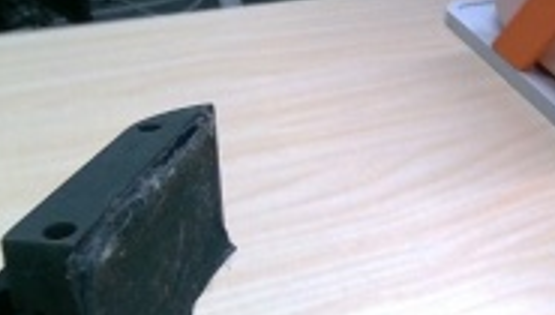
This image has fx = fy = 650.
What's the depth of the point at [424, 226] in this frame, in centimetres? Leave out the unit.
30.0
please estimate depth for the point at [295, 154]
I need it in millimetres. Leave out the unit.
355
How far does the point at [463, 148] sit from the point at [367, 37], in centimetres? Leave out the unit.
15.0
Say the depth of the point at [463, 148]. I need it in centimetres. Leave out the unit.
34.7
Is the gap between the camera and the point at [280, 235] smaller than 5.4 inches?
No
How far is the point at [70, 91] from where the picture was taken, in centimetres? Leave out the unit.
42.4
